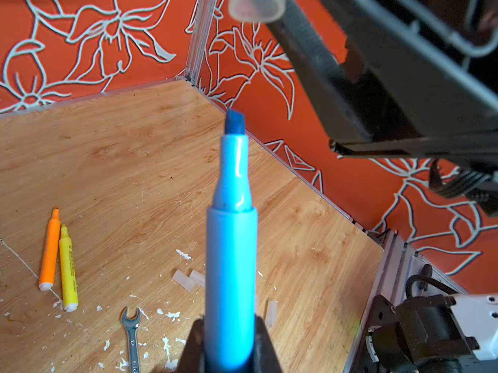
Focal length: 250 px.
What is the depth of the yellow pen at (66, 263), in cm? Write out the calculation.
True size ≈ 12.0 cm
Edges: (62, 225), (71, 311)
Size in the image = √((71 − 62)² + (311 − 225)²) = 86 px
Distance from the camera = focal length × true size / size in the image = 250 × 12.0 / 86 = 34.9 cm
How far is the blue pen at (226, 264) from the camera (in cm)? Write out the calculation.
True size ≈ 1.4 cm
Edges: (206, 264), (255, 265)
Size in the image = √((255 − 206)² + (265 − 264)²) = 49 px
Distance from the camera = focal length × true size / size in the image = 250 × 1.4 / 49 = 7.1 cm
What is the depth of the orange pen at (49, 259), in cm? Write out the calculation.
True size ≈ 12.1 cm
Edges: (45, 290), (57, 206)
Size in the image = √((57 − 45)² + (290 − 206)²) = 85 px
Distance from the camera = focal length × true size / size in the image = 250 × 12.1 / 85 = 35.6 cm
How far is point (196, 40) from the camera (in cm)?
75.2
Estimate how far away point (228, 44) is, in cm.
71.3
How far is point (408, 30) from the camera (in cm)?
6.0
